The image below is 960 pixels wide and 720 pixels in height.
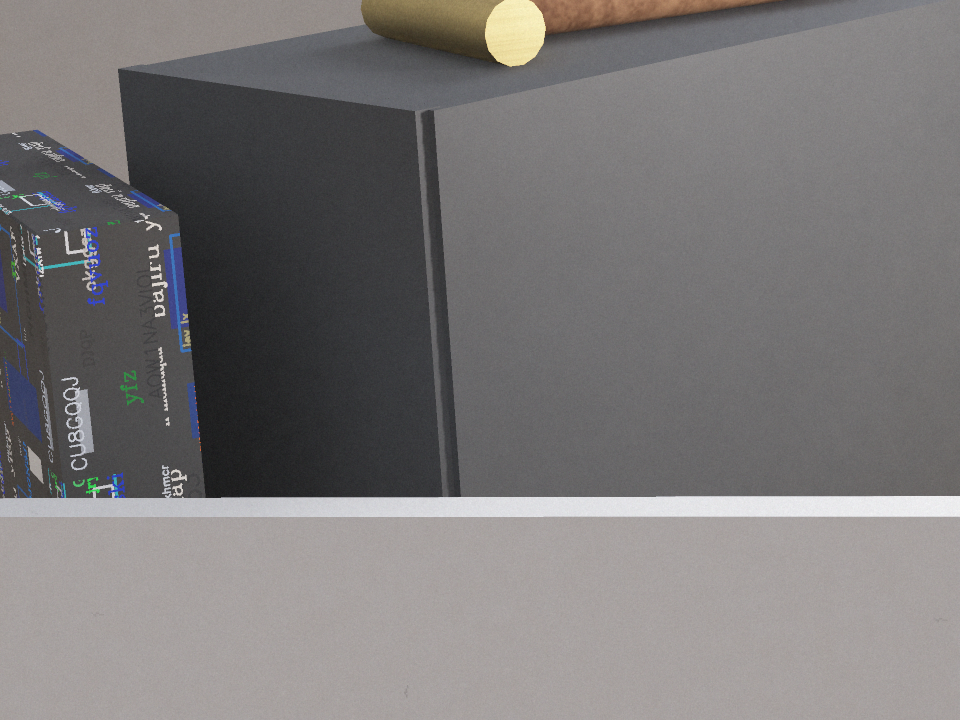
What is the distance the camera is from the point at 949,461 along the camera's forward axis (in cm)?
117.1

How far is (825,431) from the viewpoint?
3.648 feet

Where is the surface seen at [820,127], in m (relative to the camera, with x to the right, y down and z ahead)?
(0.139, -0.095, 1.079)

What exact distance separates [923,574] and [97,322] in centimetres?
30.7

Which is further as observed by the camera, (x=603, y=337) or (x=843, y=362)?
(x=843, y=362)

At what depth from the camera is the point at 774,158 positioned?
1064mm

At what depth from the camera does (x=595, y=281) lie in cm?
100.9

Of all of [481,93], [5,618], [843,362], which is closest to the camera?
[5,618]

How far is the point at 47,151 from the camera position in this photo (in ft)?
3.549

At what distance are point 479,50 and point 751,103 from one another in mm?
112

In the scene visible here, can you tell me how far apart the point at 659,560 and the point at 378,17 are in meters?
0.330

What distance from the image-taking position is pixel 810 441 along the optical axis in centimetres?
110.7

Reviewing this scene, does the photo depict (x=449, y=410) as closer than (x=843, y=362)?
Yes

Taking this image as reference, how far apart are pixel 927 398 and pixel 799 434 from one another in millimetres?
83

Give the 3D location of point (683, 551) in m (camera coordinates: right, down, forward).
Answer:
(0.066, 0.062, 0.859)

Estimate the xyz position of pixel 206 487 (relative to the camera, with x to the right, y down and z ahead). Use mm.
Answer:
(-114, 53, 1101)

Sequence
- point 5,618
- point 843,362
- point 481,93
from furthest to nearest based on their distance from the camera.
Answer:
point 843,362
point 481,93
point 5,618

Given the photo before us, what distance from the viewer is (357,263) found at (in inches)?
38.85

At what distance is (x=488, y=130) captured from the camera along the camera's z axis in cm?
96.0

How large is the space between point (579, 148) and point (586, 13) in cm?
11.3

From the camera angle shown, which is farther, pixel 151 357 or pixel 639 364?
pixel 639 364

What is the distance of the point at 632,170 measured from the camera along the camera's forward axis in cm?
101.2

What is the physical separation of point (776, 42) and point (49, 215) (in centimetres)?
30.0
